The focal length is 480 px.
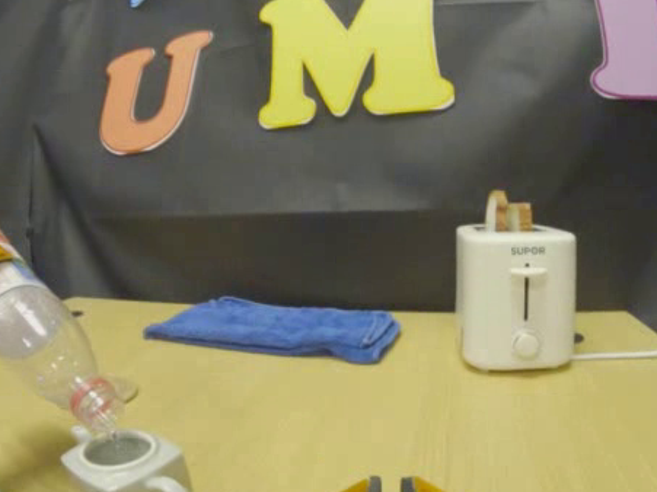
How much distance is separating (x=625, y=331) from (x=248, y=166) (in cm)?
67.7

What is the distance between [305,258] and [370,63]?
0.383 m

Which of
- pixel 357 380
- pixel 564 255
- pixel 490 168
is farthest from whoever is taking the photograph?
pixel 490 168

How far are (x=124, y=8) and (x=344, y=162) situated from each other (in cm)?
82.3

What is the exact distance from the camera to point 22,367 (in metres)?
0.213

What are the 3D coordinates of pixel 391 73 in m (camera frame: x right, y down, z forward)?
(0.090, -0.313, 0.688)

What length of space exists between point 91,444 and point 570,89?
0.686 metres

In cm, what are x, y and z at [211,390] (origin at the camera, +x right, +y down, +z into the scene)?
(-12.4, 16.5, 44.7)

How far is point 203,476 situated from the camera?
11.01 inches

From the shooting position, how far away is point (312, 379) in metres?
0.472

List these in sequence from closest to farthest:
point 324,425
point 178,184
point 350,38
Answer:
point 324,425, point 350,38, point 178,184

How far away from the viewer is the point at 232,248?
824 mm

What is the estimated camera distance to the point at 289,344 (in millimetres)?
561

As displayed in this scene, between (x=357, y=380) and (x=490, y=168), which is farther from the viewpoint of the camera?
(x=490, y=168)

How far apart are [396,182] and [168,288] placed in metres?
0.511

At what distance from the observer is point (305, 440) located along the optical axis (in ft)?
1.105

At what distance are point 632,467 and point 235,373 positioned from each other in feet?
1.345

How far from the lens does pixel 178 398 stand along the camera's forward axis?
0.426 meters

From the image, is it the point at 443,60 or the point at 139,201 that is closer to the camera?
the point at 443,60

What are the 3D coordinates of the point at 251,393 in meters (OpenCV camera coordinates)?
(-0.081, 0.165, 0.440)

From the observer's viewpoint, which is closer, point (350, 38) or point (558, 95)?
point (558, 95)

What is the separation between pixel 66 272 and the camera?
1.023 meters

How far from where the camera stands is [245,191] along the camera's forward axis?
2.659 ft
